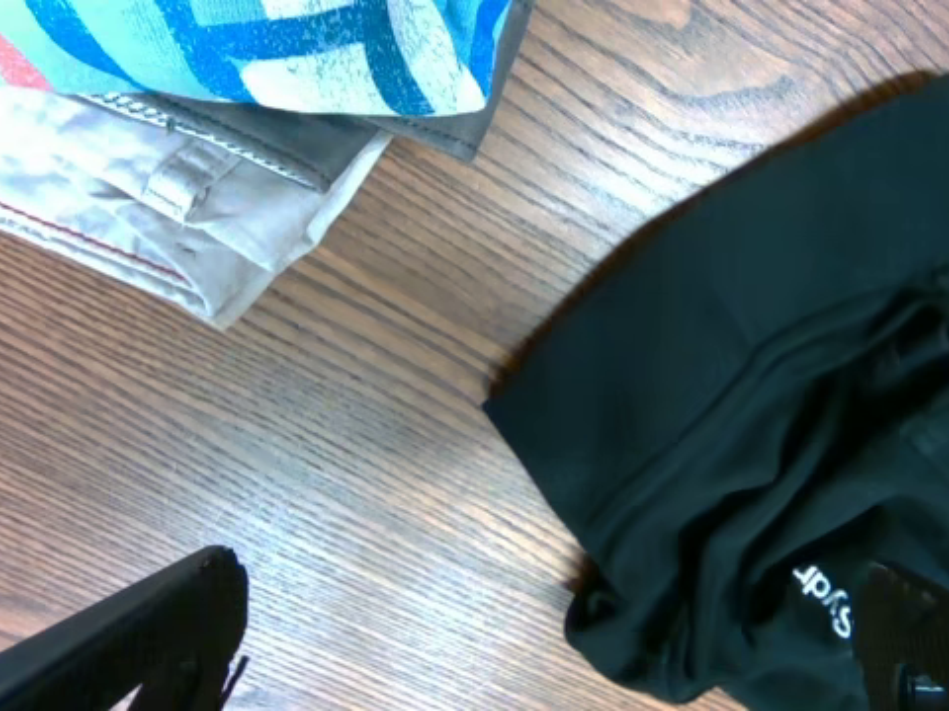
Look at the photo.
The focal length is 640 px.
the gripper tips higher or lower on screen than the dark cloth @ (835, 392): lower
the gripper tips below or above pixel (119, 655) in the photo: above
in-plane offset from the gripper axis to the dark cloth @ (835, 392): right 9 cm, down 3 cm
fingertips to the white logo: right 9 cm, down 9 cm, forward 8 cm
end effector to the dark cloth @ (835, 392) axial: 12 cm
